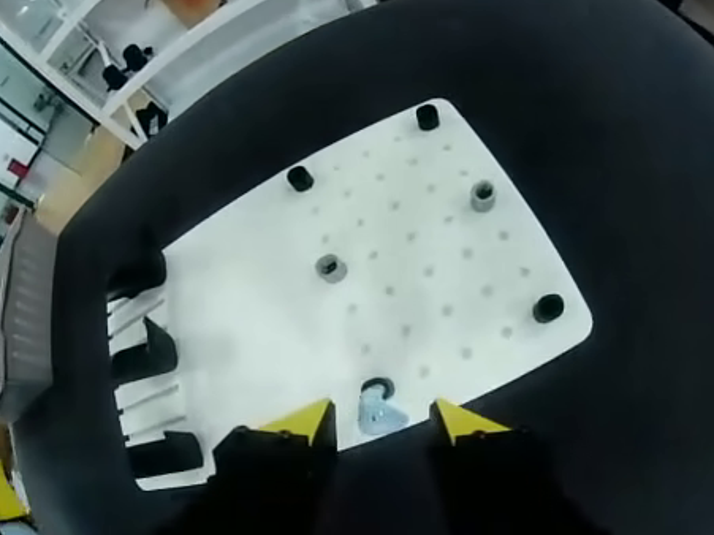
**Work out how much farther the spot at pixel (265, 193) lies from the camera than the spot at pixel (420, 396) does.**
Something like 6.5cm.

**Is the separation between the flat white perforated board at pixel (413, 280) and the camera under 7cm? Return a boolean.**
False

**distance from camera to the spot at pixel (668, 227)?**
It's roughly 12.1cm from the lens.

**How far off is the spot at pixel (667, 231) from whoever took this picture?**
Roughly 12.0cm.

